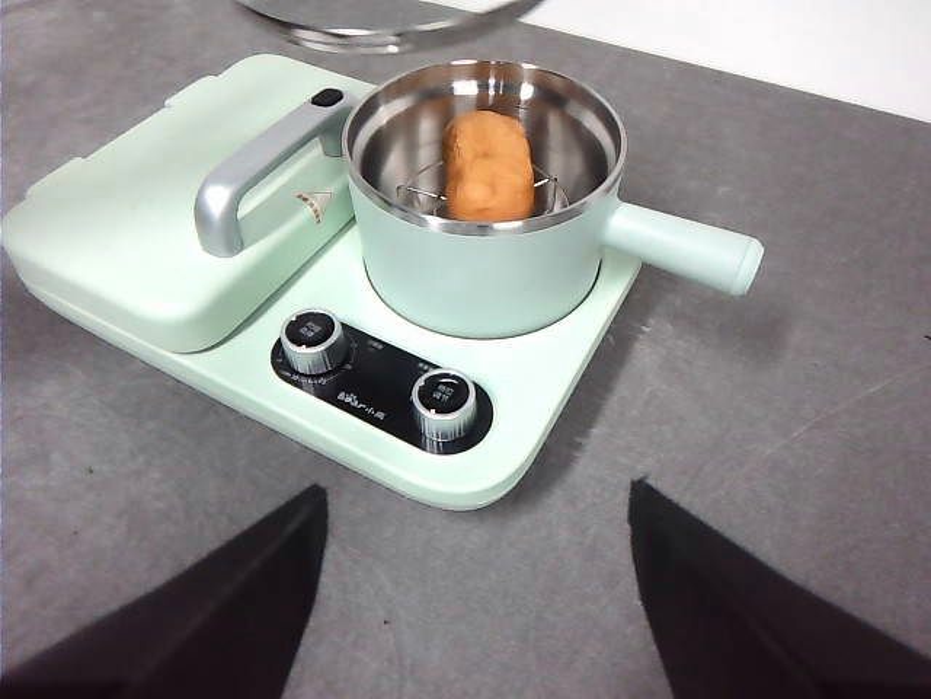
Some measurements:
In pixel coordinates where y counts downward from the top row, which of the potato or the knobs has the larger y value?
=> the knobs
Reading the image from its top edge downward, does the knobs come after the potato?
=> yes
